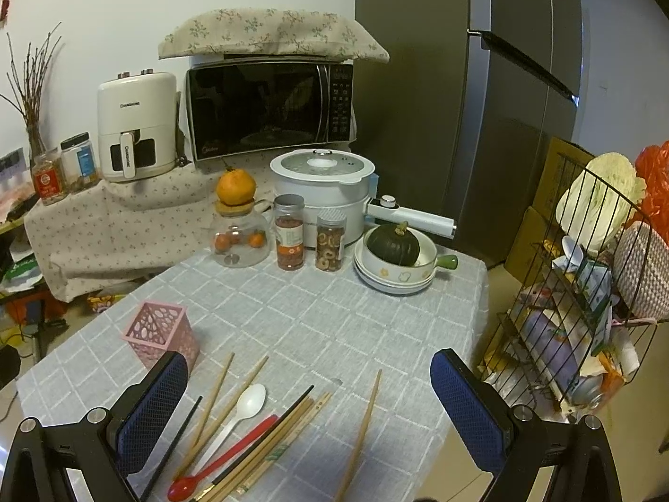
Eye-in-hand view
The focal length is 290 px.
> How far does the green squash lie from the point of view of this shot? Tell me briefly.
About 51.3 centimetres.
> In the real world, how wide is the green squash? Tell me briefly.
Around 10.0 centimetres, I'd say.
> What is the depth value of the black chopstick @ <155, 477>? Tell me briefly.
About 26.0 centimetres from the camera.
